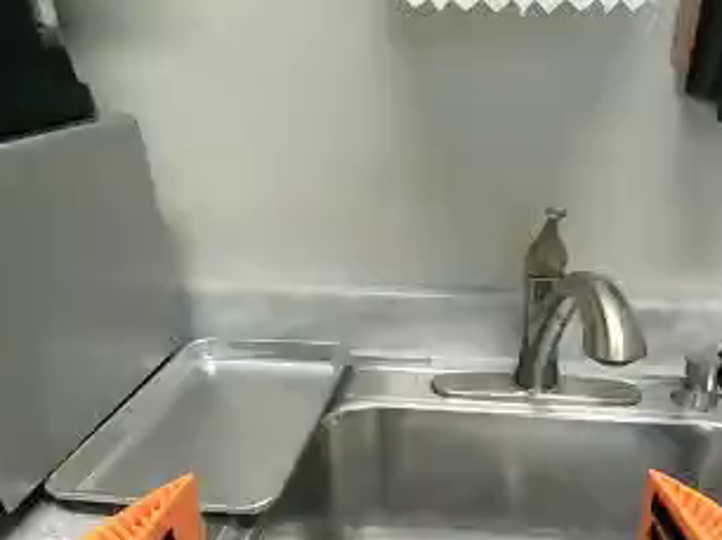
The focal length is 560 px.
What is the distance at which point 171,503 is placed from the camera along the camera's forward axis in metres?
0.158

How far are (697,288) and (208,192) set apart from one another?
661mm

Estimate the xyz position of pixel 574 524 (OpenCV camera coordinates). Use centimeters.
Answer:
(27.2, 32.4, 65.6)

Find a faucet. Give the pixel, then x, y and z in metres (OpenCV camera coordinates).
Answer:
[548, 314], at (0.202, 0.048, 0.590)

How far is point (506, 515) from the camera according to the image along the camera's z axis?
26.59 inches

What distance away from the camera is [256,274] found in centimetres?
82.9

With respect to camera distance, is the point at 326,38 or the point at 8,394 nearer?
the point at 8,394

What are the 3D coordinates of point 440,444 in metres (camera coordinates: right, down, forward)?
(0.099, 0.219, 0.676)

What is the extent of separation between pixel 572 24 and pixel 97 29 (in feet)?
1.816

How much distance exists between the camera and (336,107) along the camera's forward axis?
728mm

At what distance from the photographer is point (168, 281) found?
2.544 ft

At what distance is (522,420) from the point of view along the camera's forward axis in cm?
64.6

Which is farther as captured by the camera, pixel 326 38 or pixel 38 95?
pixel 326 38

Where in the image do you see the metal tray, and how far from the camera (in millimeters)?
(218, 423), 662 millimeters

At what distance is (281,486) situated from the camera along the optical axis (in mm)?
526

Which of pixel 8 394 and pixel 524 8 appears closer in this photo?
pixel 524 8

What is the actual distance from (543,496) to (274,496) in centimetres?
35.1

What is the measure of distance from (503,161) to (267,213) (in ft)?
1.040

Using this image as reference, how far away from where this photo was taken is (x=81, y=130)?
62.1 cm
